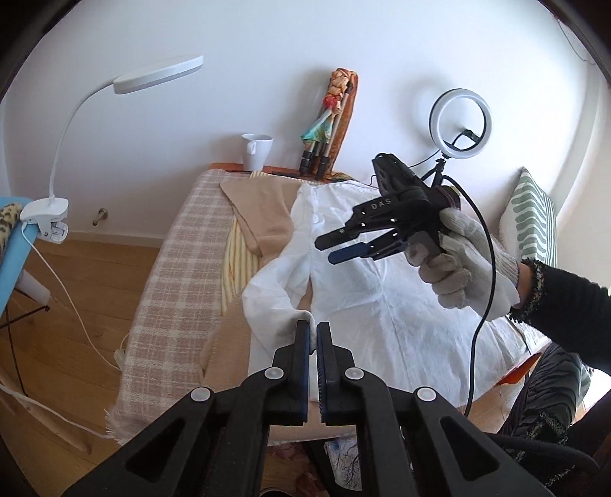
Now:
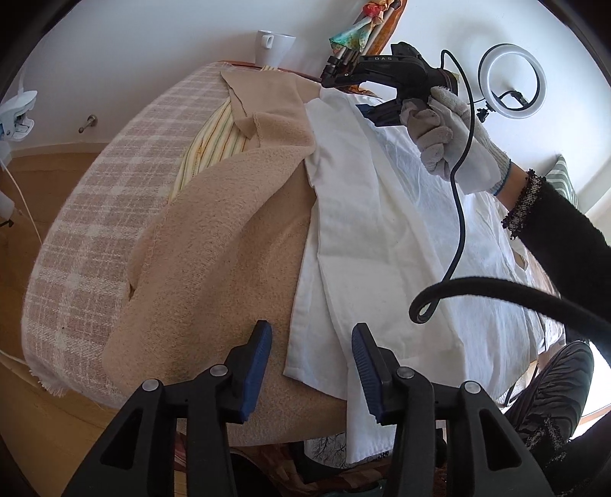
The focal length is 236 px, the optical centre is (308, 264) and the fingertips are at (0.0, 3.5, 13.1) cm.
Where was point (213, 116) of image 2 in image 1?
[229, 238]
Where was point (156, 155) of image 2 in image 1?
[200, 276]
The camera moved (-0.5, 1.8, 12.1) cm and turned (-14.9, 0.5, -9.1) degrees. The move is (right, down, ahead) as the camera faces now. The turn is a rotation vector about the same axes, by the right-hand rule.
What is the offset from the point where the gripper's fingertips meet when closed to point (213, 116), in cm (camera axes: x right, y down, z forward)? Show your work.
In image 1: (229, 238)
Lens distortion: too large to triangulate
Depth by eye ≈ 21.6 cm
Right of the camera ≈ -10.9 cm
Down from the camera ≈ -16.9 cm
From the fingertips = (right, down, depth) - fingertips = (-10.9, -16.9, 21.6) - (0.0, 3.5, 13.1) = (-10.9, -20.4, 8.5) cm
Would the fingertips close on that exact spot? no
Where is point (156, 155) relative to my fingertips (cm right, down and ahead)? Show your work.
In image 1: (200, 276)
Lens distortion: too large to triangulate
Depth by eye ≈ 16.7 cm
Right of the camera ≈ -14.0 cm
Down from the camera ≈ -10.1 cm
From the fingertips = (right, down, depth) - fingertips = (-14.0, -10.1, 16.7) - (0.0, 3.5, 13.1) = (-14.0, -13.6, 3.6) cm
Would the fingertips close on that exact spot? no
